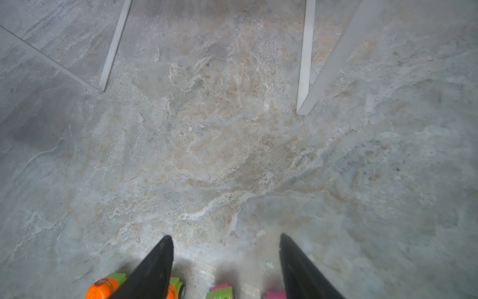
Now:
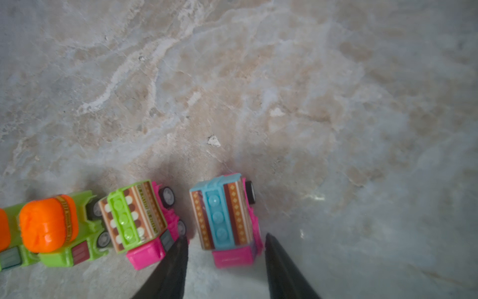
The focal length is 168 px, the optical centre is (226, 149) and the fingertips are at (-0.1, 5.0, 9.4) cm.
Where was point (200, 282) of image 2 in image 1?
out of view
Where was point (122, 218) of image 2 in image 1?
out of view
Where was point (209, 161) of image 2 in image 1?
[265, 277]
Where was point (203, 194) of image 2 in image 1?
out of view
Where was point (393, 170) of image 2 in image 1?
out of view
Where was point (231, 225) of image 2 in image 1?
out of view
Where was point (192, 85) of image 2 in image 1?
[261, 224]
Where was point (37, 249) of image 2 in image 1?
out of view
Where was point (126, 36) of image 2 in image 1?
[224, 181]
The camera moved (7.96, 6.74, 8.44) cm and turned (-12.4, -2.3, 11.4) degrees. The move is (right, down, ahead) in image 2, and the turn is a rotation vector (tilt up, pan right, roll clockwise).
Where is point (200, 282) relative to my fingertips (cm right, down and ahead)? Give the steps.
In image 1: out of view, so can't triangulate
Estimated depth: about 11.8 cm
Right of the camera: about -1.8 cm
Down from the camera: about 8.8 cm
From the fingertips = (right, down, depth) - fingertips = (-1.8, 8.8, 11.8) - (-0.1, 5.0, 9.4) = (-1.7, 3.8, 2.4) cm
Would the fingertips close on that exact spot? no
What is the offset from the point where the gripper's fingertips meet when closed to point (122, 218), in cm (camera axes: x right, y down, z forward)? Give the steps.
In image 1: out of view, so can't triangulate
Estimated depth: about 8.8 cm
Right of the camera: about -5.4 cm
Down from the camera: about 3.4 cm
From the fingertips = (right, down, depth) - fingertips = (-5.4, 3.4, 8.8) - (-0.1, 5.0, 9.4) = (-5.3, -1.6, -0.6) cm
Would the fingertips close on that exact spot? no
